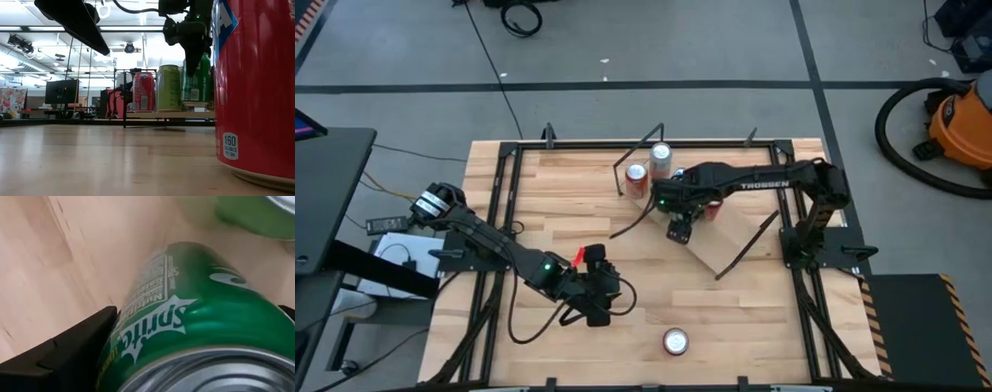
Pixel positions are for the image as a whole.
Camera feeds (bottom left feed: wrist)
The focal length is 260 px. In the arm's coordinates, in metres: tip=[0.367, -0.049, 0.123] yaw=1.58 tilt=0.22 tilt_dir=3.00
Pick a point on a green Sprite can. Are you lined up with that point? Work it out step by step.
Green Sprite can: at (199, 324)
Spot straight below the gripper: (199, 315)
Gap right in the picture ≈ -0.006 m
Gap up in the picture ≈ 0.012 m (as if seen from straight overhead; perspective puts the point's pixel below the landing spot)
Picture right, in the arm's axes = (cos(yaw), sin(yaw)) = (cos(1.58), sin(1.58)) = (-0.009, 1.000)
Picture up, in the arm's axes = (-sin(yaw), cos(yaw)) = (-1.000, -0.009)
Move = gap right * picture right + gap up * picture up = -0.006 * (-0.009, 1.000) + 0.012 * (-1.000, -0.009) = (-0.012, -0.006) m
New position = tip + move = (0.367, -0.049) + (-0.012, -0.006) = (0.355, -0.055) m
Length of the move = sqrt((-0.012)^2 + (-0.006)^2) = 0.013 m
Lined up (within 0.02 m)? 0.013 < 0.02, so yes
